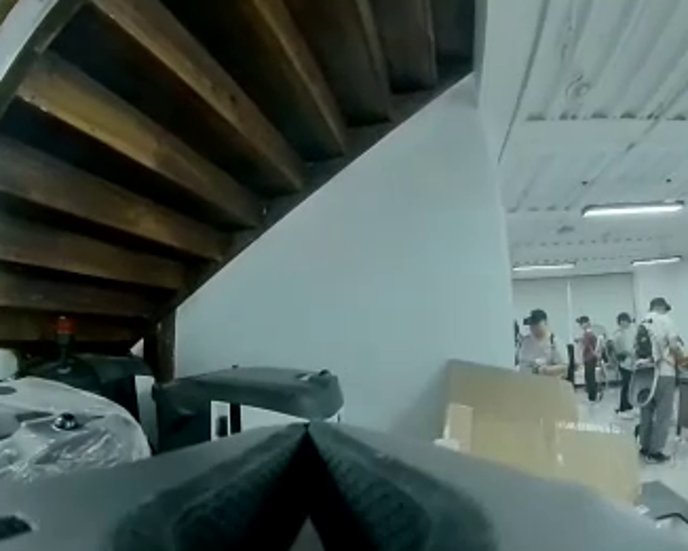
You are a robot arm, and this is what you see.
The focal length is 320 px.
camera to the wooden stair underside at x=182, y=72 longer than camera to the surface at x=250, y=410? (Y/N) N
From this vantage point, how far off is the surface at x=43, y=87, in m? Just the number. 0.485
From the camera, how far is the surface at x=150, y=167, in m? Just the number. 0.851
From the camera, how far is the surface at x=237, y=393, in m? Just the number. 0.975
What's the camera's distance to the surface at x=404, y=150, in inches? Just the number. 57.3
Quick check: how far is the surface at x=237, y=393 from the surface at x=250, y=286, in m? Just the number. 0.689
